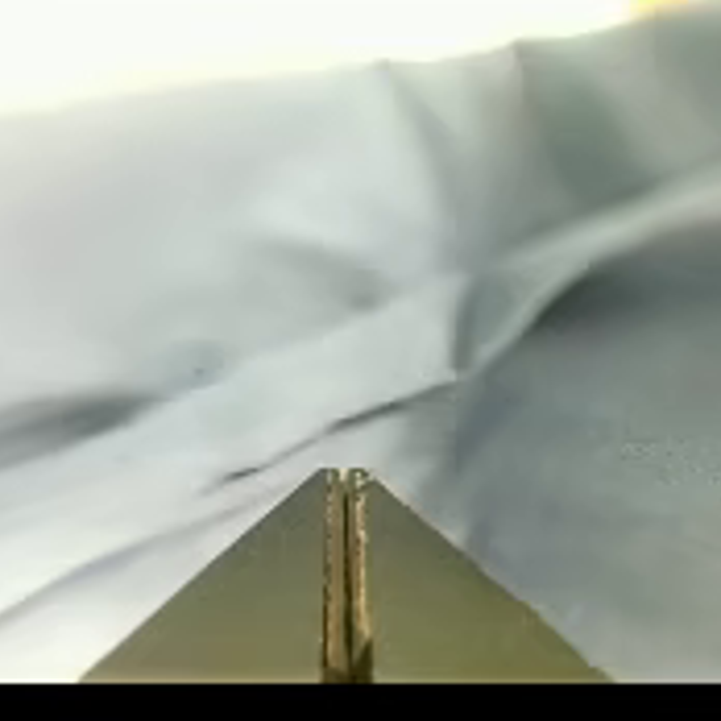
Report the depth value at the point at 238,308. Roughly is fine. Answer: Approximately 26 cm.
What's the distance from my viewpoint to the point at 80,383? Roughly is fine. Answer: Approximately 23 cm.
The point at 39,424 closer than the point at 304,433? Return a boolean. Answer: True
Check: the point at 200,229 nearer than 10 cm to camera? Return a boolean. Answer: False
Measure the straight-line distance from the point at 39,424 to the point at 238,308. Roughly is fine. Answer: Approximately 6 cm.
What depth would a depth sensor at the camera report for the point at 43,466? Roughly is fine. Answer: Approximately 23 cm.
